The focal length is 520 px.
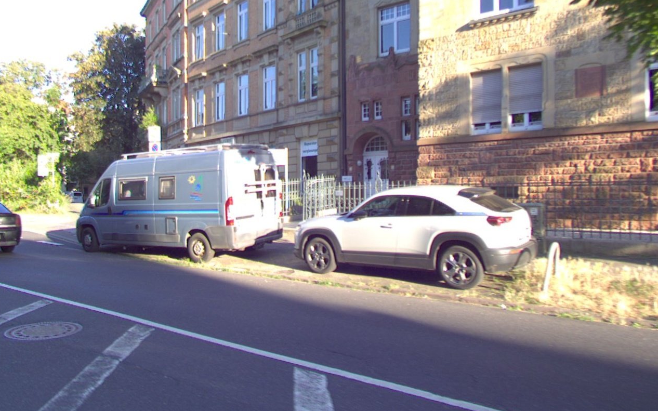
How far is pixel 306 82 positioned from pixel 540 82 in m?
10.3

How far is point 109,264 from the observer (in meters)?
10.4

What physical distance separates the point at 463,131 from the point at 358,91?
5.54 metres

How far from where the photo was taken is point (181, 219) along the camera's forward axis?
11398mm

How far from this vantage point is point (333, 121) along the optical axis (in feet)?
72.0

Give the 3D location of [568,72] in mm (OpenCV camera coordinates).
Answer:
(6661, -3651, 15481)

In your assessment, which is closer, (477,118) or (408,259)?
(408,259)

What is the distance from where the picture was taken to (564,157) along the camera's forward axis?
613 inches

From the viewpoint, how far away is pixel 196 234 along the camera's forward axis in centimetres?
1127

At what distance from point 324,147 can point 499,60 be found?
26.8 ft

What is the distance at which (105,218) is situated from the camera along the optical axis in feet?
41.9

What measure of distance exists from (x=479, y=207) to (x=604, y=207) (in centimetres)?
827

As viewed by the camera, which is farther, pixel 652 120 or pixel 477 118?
pixel 477 118

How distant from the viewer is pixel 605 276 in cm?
828

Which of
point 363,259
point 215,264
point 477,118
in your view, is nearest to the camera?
point 363,259

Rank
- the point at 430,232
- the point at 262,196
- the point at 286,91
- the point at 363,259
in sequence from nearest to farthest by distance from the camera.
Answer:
the point at 430,232
the point at 363,259
the point at 262,196
the point at 286,91

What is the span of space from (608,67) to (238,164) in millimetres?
10528

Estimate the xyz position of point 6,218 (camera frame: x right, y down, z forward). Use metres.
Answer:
(-7.50, 0.31, 11.23)

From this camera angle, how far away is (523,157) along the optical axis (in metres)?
16.1

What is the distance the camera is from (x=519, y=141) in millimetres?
16206

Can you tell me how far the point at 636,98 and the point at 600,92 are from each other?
85 centimetres

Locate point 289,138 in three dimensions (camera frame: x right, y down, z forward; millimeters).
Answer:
(-1868, -3025, 24033)

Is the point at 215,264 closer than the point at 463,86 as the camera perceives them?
Yes
